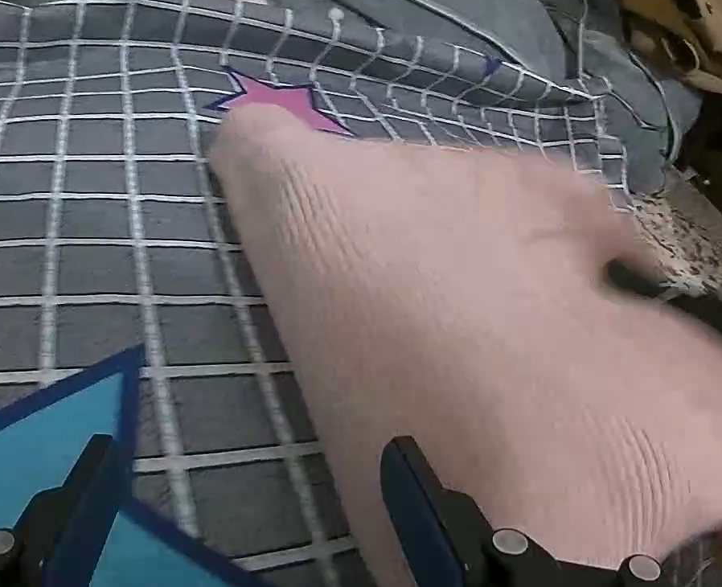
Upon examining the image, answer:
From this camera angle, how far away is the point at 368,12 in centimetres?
41.9

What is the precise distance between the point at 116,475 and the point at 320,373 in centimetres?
8.9

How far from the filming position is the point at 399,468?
105 millimetres

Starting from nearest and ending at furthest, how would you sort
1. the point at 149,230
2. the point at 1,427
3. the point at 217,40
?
the point at 1,427, the point at 149,230, the point at 217,40

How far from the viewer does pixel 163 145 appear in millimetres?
273

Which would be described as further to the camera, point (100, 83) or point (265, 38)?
point (265, 38)

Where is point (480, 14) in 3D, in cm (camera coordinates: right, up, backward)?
(14.8, 30.8, -48.2)

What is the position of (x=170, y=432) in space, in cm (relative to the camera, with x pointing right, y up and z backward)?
(-6.4, -4.8, -15.6)

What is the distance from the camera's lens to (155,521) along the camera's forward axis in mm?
132

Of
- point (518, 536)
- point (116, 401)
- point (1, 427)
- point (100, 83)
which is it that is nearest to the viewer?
point (518, 536)

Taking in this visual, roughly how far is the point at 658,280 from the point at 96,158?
309mm

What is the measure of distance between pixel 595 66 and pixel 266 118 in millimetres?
500

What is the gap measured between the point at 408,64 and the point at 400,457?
41.2 centimetres

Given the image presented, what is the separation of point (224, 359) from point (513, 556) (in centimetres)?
14.2

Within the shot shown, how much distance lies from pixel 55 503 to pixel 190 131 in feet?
0.882

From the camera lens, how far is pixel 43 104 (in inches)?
10.40

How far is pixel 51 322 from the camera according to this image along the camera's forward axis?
165 millimetres

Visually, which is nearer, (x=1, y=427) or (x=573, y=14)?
(x=1, y=427)

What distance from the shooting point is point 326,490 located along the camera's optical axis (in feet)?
0.544

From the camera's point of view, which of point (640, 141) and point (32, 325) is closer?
point (32, 325)

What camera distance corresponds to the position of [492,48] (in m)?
0.476

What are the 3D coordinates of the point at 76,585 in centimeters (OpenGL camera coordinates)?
(-4.7, -5.2, -6.5)

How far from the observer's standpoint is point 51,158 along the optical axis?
0.233 m
